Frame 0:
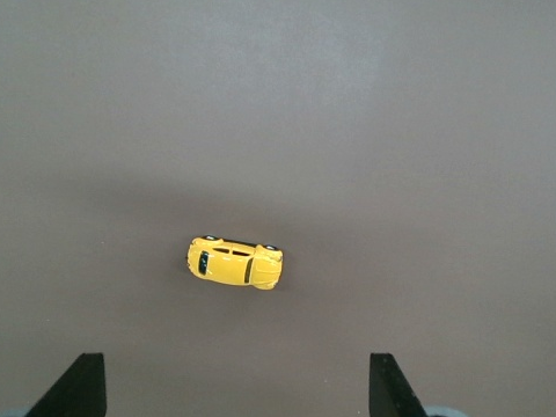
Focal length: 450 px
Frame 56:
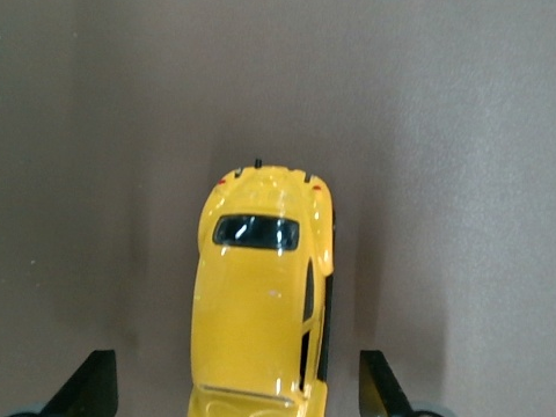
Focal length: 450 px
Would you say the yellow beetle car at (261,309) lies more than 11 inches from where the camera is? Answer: no
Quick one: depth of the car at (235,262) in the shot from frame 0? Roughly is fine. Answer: 19 inches
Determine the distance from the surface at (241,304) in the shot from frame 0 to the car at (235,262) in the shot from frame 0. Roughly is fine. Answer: 3 inches
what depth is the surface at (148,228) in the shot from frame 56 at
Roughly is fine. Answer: 7 inches
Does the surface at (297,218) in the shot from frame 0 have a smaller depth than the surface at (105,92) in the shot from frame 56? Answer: no
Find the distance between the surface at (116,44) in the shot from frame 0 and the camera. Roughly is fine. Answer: 18 inches
